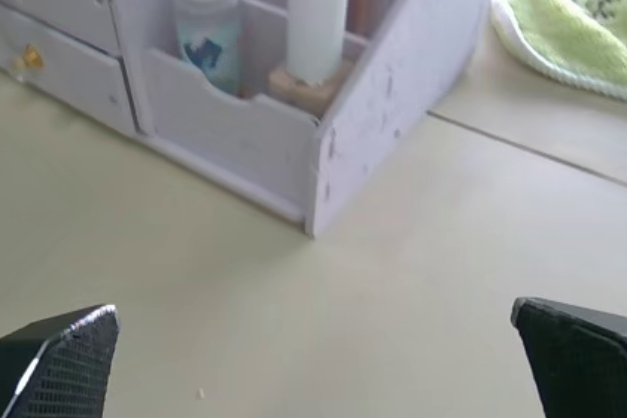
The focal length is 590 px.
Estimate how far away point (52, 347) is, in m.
0.073
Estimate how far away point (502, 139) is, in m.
0.346
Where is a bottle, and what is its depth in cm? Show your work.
Location: (209, 24)
Endpoints: (174, 14), (242, 14)
Size in the image = 242 - 174 = 68 px
True size ~ 3.1 cm
Distance = focal length * true size / size in the image = 590 * 3.1 / 68 = 26.9 cm
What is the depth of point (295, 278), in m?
0.286
